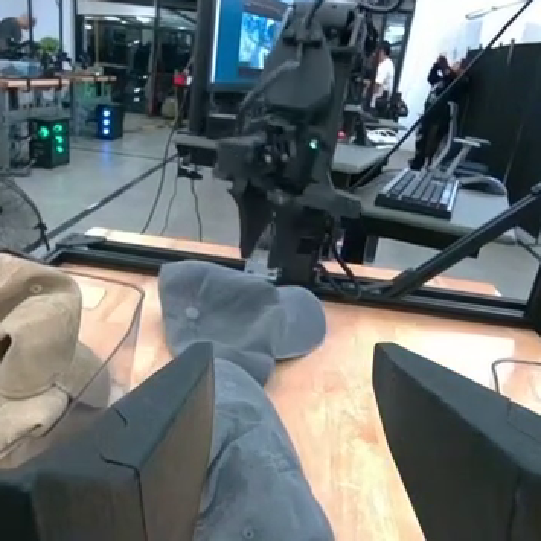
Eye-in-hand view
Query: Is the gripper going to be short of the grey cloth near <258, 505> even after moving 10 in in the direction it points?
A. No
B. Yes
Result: A
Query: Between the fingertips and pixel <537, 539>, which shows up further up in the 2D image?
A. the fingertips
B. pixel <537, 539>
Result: A
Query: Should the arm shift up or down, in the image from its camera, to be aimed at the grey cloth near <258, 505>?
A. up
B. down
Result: B
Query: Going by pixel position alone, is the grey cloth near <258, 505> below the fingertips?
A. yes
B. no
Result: A
